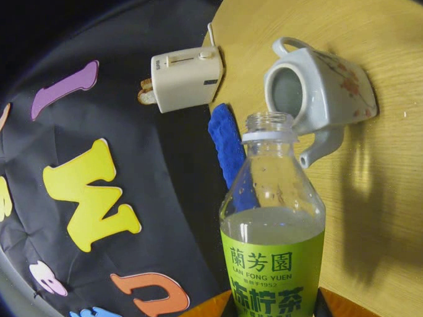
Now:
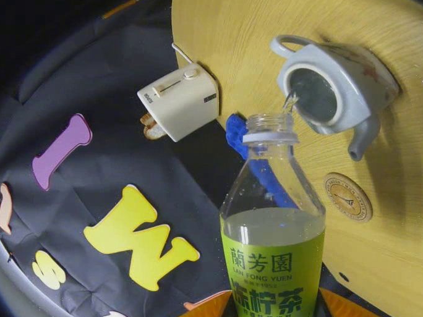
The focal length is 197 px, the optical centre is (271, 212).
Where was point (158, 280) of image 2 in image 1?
[92, 242]
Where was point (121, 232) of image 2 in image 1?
[76, 181]
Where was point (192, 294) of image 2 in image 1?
[121, 266]
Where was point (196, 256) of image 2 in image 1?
[137, 228]
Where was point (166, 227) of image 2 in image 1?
[119, 191]
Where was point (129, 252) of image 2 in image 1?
[75, 204]
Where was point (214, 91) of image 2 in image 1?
[217, 77]
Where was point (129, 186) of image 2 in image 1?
[101, 140]
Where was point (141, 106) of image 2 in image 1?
[148, 70]
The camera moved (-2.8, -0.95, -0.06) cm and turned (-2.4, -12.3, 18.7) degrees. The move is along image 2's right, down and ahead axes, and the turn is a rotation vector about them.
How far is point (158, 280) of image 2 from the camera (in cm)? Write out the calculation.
Match in image 1: (92, 242)
Lens distortion: too large to triangulate
Estimated depth ≈ 56.8 cm
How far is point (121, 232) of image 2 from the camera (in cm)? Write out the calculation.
Match in image 1: (76, 181)
Lens distortion: too large to triangulate
Estimated depth ≈ 48.1 cm
